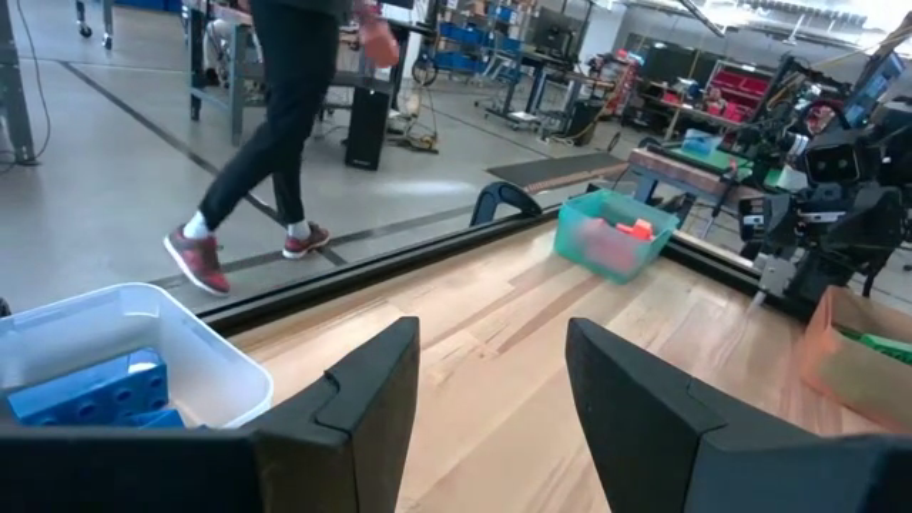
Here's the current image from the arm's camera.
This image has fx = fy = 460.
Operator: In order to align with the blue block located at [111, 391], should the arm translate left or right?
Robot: left
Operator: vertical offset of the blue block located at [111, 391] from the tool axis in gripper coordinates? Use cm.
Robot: 8.8 down
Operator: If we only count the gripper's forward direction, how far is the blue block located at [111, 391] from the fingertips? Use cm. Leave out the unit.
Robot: 10.1
